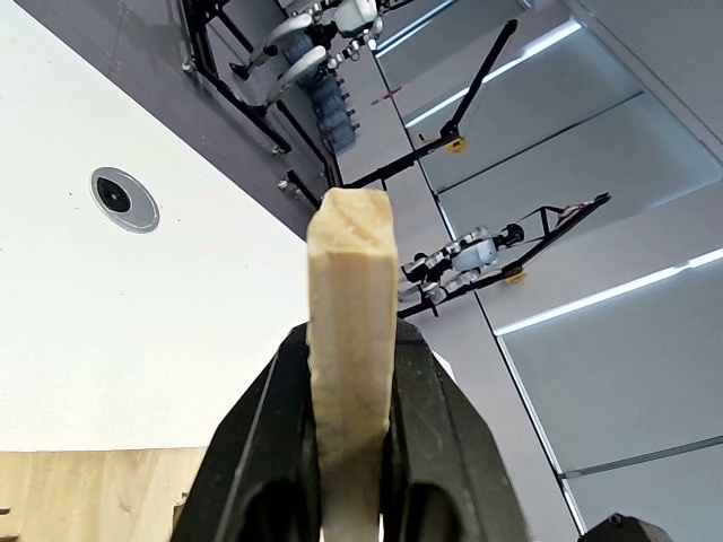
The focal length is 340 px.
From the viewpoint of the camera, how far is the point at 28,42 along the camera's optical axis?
0.26 m

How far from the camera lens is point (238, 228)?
0.43 metres

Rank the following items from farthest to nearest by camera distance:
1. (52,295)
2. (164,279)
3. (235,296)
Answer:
(235,296) > (164,279) > (52,295)

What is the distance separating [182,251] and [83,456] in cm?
20.2

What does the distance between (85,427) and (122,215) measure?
170 millimetres

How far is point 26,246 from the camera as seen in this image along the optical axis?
0.21 metres

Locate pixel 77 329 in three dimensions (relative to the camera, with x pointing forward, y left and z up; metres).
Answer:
(0.221, 0.182, -0.021)

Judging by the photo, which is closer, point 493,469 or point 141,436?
point 493,469

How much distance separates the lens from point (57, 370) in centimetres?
20.1

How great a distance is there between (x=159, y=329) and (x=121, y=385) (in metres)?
0.06

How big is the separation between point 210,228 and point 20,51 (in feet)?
0.64

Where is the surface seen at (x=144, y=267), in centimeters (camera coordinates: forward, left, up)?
(28.4, 17.9, 2.4)

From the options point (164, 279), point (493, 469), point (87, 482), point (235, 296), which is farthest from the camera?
point (235, 296)

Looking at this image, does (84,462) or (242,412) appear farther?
(84,462)

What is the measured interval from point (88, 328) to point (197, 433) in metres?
0.11

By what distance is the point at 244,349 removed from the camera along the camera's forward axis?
0.35 meters

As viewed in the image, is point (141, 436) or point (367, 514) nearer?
point (367, 514)

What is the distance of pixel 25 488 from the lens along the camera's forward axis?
149mm

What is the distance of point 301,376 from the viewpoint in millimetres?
67

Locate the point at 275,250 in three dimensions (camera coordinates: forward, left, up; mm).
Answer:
(491, 124, 66)

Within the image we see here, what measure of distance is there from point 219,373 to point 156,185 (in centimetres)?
19.0

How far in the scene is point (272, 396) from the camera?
64mm

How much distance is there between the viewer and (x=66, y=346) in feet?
0.69
